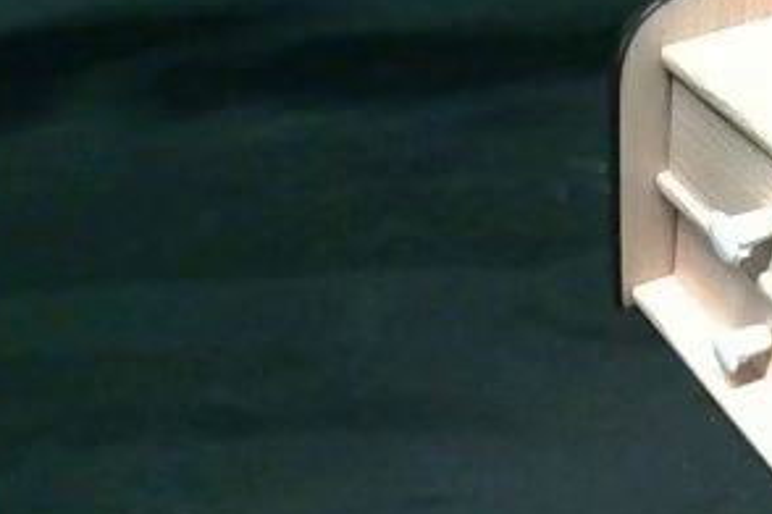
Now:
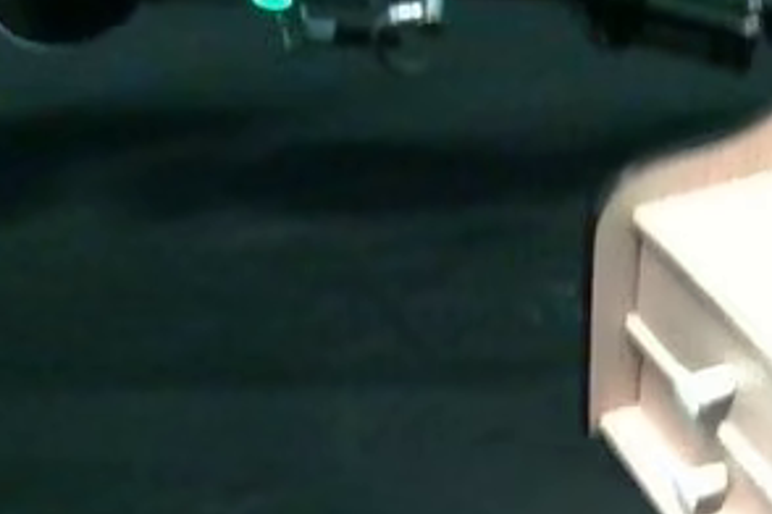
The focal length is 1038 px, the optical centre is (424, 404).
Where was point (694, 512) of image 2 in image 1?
[736, 377]
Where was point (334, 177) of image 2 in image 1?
[350, 68]
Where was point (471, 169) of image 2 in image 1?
[494, 53]
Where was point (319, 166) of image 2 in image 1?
[334, 59]
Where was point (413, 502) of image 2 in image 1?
[435, 382]
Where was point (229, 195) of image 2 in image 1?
[241, 91]
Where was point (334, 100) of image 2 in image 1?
out of view
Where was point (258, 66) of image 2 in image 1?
out of view
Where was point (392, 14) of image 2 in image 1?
out of view
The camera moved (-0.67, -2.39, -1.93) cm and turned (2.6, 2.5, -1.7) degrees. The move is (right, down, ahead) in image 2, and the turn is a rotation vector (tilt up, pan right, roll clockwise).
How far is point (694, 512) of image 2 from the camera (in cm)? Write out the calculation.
Match in image 1: (736, 377)
Lens distortion: small
Without the rotation = (736, 377) rotated by (-2.6, -2.5, 1.7) degrees = (687, 433)
Disparity in y = 433 - 512 = -79 px
Pixels from centre = 433 - 404 = 29 px
Depth = (focal length · move down - pixels from centre · move ahead) / disparity = (1038 · (-2.39) - 29 · (-1.93)) / (-79) = (-2480.82 - (-55.97)) / (-79) = -2424.85 / (-79) = 30.7 cm
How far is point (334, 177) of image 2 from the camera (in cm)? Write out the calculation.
Match in image 1: (350, 68)
Lens distortion: small
Without the rotation = (350, 68) rotated by (-2.6, -2.5, 1.7) degrees = (315, 115)
Disparity in y = 115 - 177 = -62 px
Pixels from centre = 115 - 404 = -289 px
Depth = (focal length · move down - pixels from centre · move ahead) / disparity = (1038 · (-2.39) - (-289) · (-1.93)) / (-62) = (-2480.82 - 557.77) / (-62) = -3038.59 / (-62) = 49.0 cm
